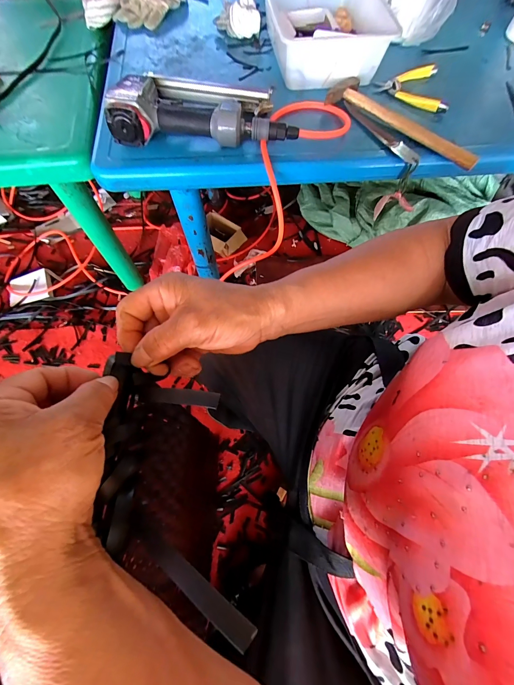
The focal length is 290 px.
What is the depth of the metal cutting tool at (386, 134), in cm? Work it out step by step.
Edge pixels: (344, 102), (418, 164)
Actual size across the line of sight ~ 16.4 cm
Size in pixels = sqrt((418 - 344)**2 + (164 - 102)**2) = 97 px
Distance = focal length * actual size / size in pixels = 290 * 16.4 / 97 = 49.0 cm
